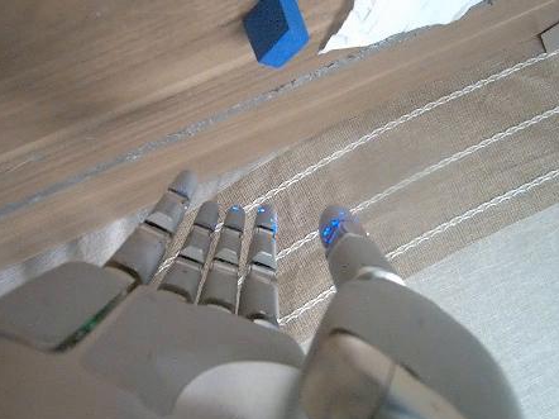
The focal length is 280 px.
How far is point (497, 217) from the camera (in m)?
0.549
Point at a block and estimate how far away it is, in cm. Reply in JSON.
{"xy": [275, 31], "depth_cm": 16.0}
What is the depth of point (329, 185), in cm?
54.9
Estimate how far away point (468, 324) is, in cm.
54.8
